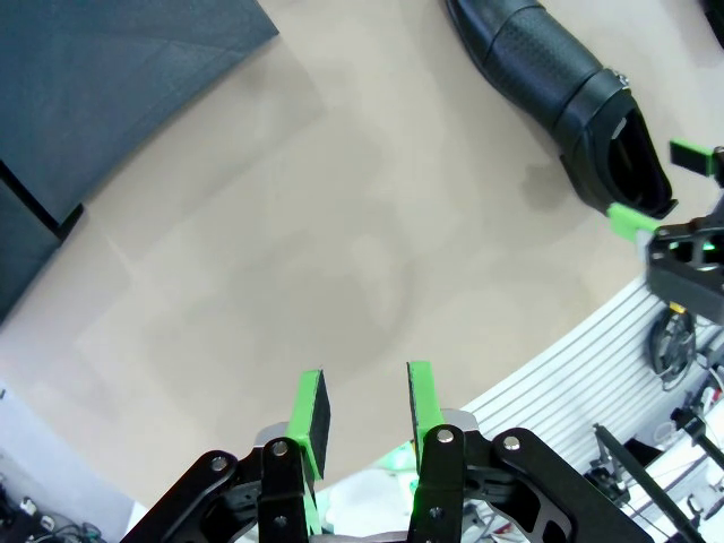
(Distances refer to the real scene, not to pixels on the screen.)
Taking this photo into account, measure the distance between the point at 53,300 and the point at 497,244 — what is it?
1.440 ft

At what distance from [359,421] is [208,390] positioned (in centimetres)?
16.1

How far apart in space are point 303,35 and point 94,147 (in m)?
0.180

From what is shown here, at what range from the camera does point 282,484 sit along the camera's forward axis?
88 millimetres

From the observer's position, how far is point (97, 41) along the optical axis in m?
0.193

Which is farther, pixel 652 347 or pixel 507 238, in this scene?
pixel 652 347

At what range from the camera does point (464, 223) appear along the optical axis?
0.359 m

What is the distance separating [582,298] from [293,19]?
396mm

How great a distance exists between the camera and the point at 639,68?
0.323 metres

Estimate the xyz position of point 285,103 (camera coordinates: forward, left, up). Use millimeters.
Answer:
(302, 62, 139)

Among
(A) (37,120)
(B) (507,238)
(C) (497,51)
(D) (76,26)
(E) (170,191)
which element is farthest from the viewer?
(B) (507,238)

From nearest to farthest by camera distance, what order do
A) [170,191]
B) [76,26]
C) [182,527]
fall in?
[182,527] < [76,26] < [170,191]

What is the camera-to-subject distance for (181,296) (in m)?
0.346

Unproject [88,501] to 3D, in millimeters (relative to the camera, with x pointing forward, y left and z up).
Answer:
(1589, 1455, -1185)

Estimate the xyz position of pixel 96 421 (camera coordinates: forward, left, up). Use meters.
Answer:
(0.380, 0.305, -0.164)

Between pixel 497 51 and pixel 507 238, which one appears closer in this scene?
pixel 497 51

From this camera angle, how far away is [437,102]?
1.042ft

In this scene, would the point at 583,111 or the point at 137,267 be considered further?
the point at 137,267

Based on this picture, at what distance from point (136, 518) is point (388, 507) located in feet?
4.783

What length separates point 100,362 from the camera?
1.168 ft

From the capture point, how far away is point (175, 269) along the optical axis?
33.6cm

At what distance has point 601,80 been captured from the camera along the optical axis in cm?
24.5

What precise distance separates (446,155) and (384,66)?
0.092m
